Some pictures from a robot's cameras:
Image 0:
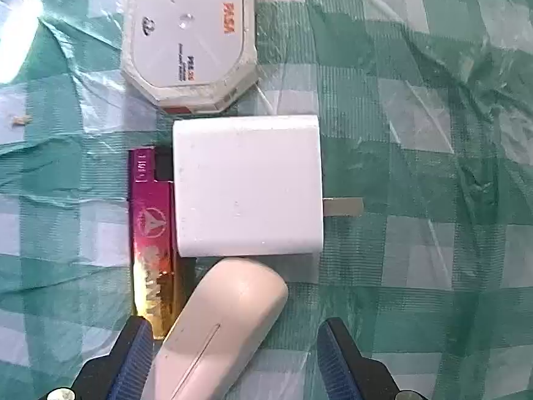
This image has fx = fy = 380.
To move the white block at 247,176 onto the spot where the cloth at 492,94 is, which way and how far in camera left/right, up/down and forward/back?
11 cm right, 5 cm up, 1 cm forward
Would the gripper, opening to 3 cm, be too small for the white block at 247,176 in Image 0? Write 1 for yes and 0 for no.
1
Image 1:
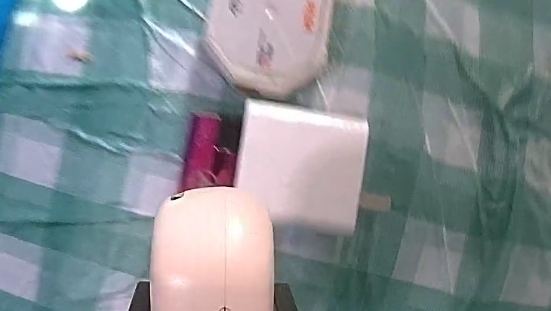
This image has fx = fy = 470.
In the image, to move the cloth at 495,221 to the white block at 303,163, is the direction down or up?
up
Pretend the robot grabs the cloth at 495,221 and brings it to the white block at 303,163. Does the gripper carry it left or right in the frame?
left
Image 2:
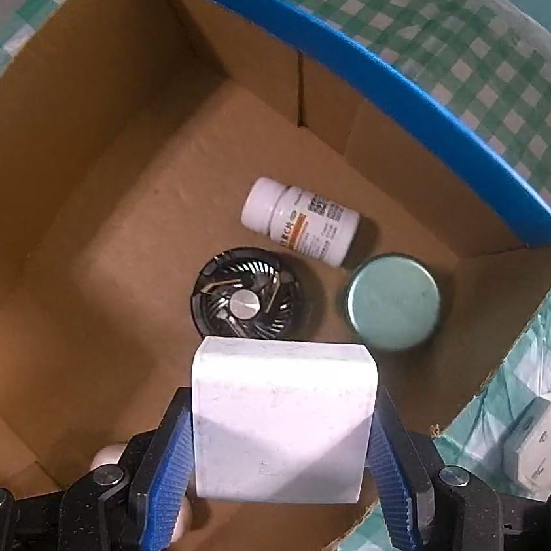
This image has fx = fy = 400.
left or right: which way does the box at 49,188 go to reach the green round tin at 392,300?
right
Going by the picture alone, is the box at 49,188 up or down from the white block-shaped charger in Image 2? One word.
up
